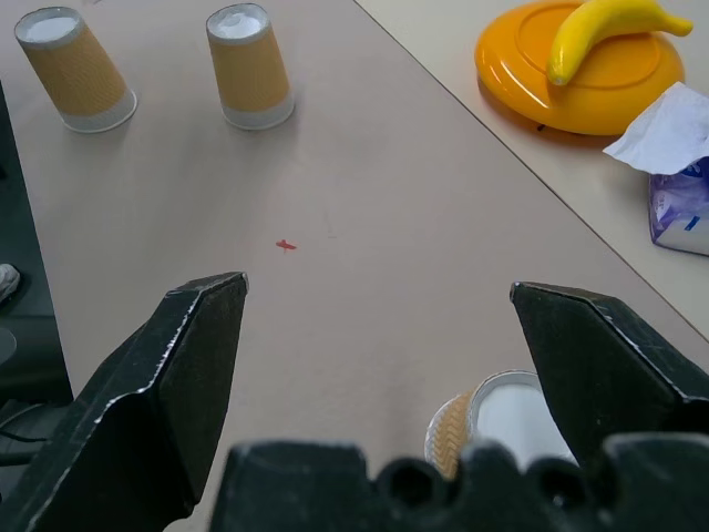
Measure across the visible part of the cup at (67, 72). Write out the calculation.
Actual size ≈ 6.0 cm
Edges: (45, 88), (103, 49)
Apparent size = √((103 − 45)² + (88 − 49)²) = 70 px
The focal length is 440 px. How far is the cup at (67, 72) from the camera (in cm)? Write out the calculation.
Depth = focal length × actual size / apparent size = 440 × 6.0 / 70 = 37.7 cm
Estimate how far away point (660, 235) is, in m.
0.332
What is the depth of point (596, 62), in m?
0.387
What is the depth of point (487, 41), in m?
0.430
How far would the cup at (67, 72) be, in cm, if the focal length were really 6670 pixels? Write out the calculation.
Depth = focal length × actual size / apparent size = 6670 × 6.0 / 70 = 571.7 cm
